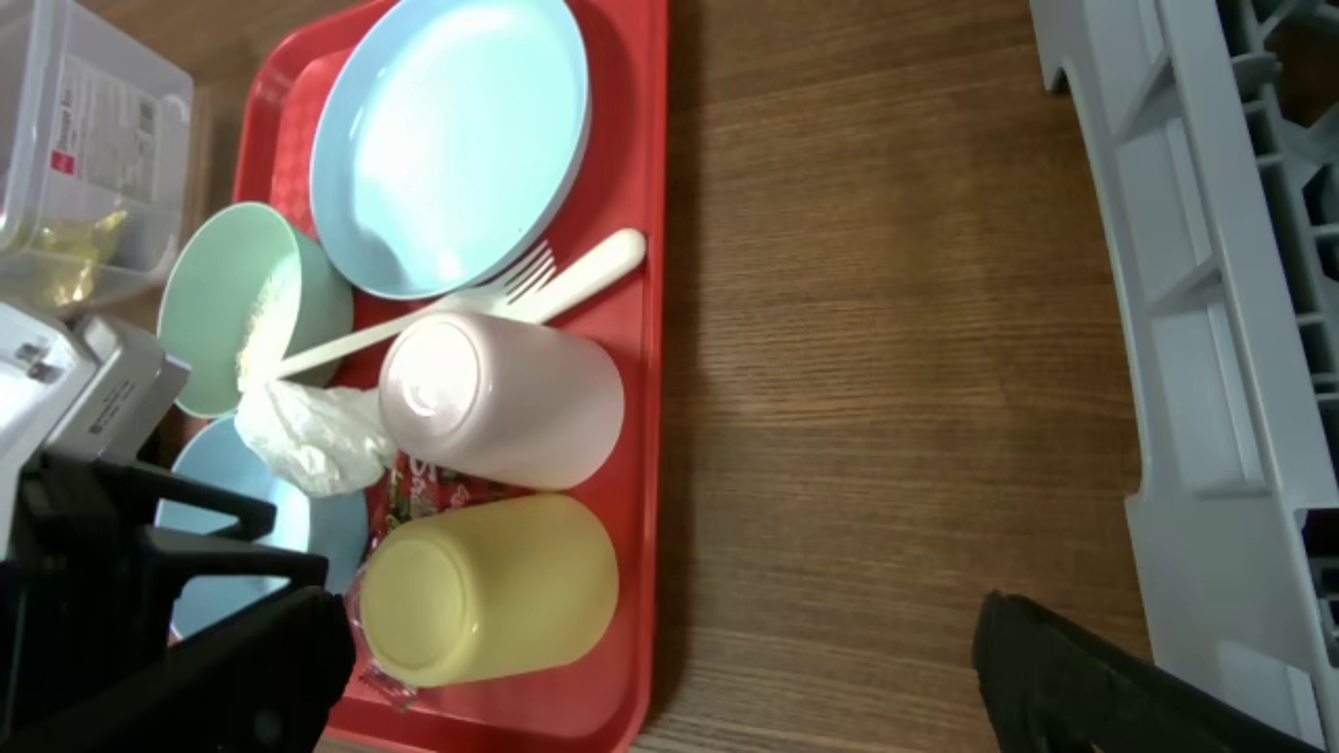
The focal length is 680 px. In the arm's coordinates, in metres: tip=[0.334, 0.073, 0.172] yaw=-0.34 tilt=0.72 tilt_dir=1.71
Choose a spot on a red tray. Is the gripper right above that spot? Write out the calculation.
Red tray: pixel (574, 708)
Spot straight below the gripper: (844, 551)
Error right in the picture ~ -0.118 m
Error up in the picture ~ -0.069 m
Picture right, in the arm's axes = (cos(yaw), sin(yaw)) = (cos(-0.34), sin(-0.34)) = (0.943, -0.333)
Picture up, in the arm's axes = (-sin(yaw), cos(yaw)) = (0.333, 0.943)
Move = error right * picture right + error up * picture up = -0.118 * (0.943, -0.333) + (-0.069) * (0.333, 0.943) = (-0.134, -0.026) m
Target = tip + move = (0.334, 0.073) + (-0.134, -0.026) = (0.200, 0.047) m
Length of the move = sqrt((-0.134)**2 + (-0.026)**2) = 0.136 m
Lined up (within 0.02 m)? 0.136 >= 0.02, so no
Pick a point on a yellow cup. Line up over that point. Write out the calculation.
Yellow cup: pixel (490, 582)
Spot straight below the gripper: (844, 551)
Error right in the picture ~ -0.107 m
Error up in the picture ~ -0.009 m
Picture right, in the arm's axes = (cos(yaw), sin(yaw)) = (cos(-0.34), sin(-0.34)) = (0.943, -0.333)
Picture up, in the arm's axes = (-sin(yaw), cos(yaw)) = (0.333, 0.943)
Move = error right * picture right + error up * picture up = -0.107 * (0.943, -0.333) + (-0.009) * (0.333, 0.943) = (-0.104, 0.027) m
Target = tip + move = (0.334, 0.073) + (-0.104, 0.027) = (0.230, 0.100) m
Length of the move = sqrt((-0.104)**2 + 0.027**2) = 0.107 m
Already lined up (within 0.02 m)? 0.107 >= 0.02, so no
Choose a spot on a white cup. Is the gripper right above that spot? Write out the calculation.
White cup: pixel (498, 390)
Spot straight below the gripper: (844, 551)
Error right in the picture ~ -0.104 m
Error up in the picture ~ 0.057 m
Picture right, in the arm's axes = (cos(yaw), sin(yaw)) = (cos(-0.34), sin(-0.34)) = (0.943, -0.333)
Picture up, in the arm's axes = (-sin(yaw), cos(yaw)) = (0.333, 0.943)
Move = error right * picture right + error up * picture up = -0.104 * (0.943, -0.333) + 0.057 * (0.333, 0.943) = (-0.079, 0.088) m
Target = tip + move = (0.334, 0.073) + (-0.079, 0.088) = (0.255, 0.161) m
Length of the move = sqrt((-0.079)**2 + 0.088**2) = 0.118 m
Lined up (within 0.02 m)? 0.118 >= 0.02, so no
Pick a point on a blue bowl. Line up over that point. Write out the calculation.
Blue bowl: pixel (319, 523)
Spot straight below the gripper: (844, 551)
Error right in the picture ~ -0.233 m
Error up in the picture ~ 0.008 m
Picture right, in the arm's axes = (cos(yaw), sin(yaw)) = (cos(-0.34), sin(-0.34)) = (0.943, -0.333)
Picture up, in the arm's axes = (-sin(yaw), cos(yaw)) = (0.333, 0.943)
Move = error right * picture right + error up * picture up = -0.233 * (0.943, -0.333) + 0.008 * (0.333, 0.943) = (-0.217, 0.085) m
Target = tip + move = (0.334, 0.073) + (-0.217, 0.085) = (0.117, 0.158) m
Length of the move = sqrt((-0.217)**2 + 0.085**2) = 0.233 m
Already lined up (within 0.02 m)? 0.233 >= 0.02, so no
